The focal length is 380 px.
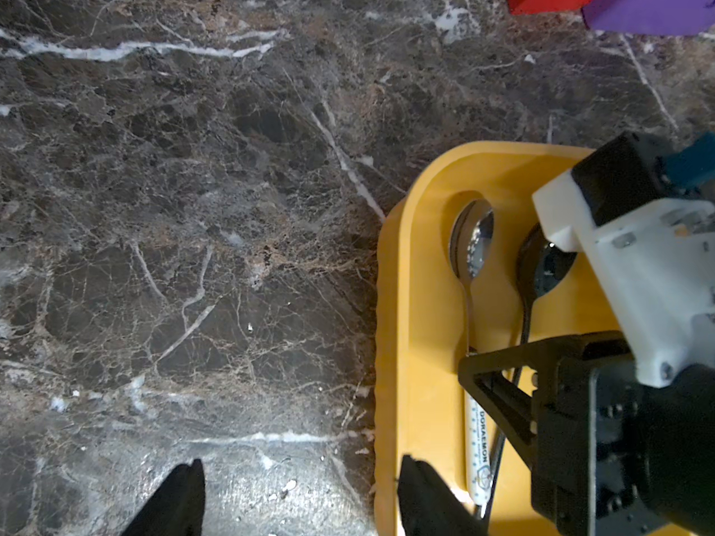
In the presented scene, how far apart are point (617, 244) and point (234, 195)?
0.621 feet

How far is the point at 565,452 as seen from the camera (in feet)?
0.509

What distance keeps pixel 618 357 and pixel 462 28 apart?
0.730ft

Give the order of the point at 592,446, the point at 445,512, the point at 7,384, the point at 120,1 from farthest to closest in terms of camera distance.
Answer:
the point at 120,1 > the point at 7,384 > the point at 592,446 > the point at 445,512

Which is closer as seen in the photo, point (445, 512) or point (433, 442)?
point (445, 512)

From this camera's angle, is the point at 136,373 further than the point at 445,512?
Yes

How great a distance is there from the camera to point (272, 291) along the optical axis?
230mm

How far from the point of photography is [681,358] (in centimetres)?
15.3

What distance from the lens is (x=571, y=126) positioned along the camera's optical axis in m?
0.300

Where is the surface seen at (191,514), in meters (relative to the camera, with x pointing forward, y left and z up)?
(0.081, 0.038, -0.053)

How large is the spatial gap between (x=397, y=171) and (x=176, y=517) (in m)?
0.224

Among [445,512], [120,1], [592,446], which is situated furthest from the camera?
[120,1]

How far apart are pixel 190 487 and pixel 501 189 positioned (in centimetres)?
23.9

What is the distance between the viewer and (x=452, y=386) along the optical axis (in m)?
0.259

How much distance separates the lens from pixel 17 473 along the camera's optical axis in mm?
183

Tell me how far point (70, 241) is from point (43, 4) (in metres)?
0.134

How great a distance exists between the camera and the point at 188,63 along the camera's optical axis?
0.722 feet

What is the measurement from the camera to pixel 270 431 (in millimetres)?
225

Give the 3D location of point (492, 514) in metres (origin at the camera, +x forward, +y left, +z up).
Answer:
(0.265, -0.084, -0.150)

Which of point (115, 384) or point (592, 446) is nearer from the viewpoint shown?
point (592, 446)

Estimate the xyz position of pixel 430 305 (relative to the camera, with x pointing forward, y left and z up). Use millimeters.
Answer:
(257, -44, -23)

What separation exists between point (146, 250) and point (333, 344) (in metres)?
0.126

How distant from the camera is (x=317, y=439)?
233 mm
